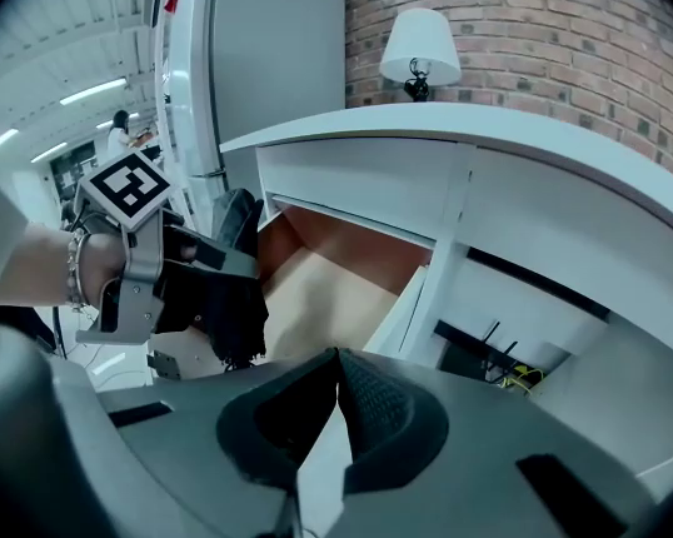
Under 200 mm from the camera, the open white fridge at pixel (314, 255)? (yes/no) I can't find the open white fridge in this picture.
the depth at the spot at (293, 96) (millimetres)? A rough figure will do. Approx. 432 mm.
Quick one: the drawer at pixel (314, 288) nearer the lens than the spot at (208, 368)? (yes/no) No.
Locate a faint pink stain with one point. This image doesn't seem to have a faint pink stain in it.
please estimate depth for the spot at (464, 348)
[millimetres] A rough figure will do. Approx. 669 mm.
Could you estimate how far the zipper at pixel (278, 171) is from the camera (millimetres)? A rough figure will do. I don't see the zipper anywhere in the frame.
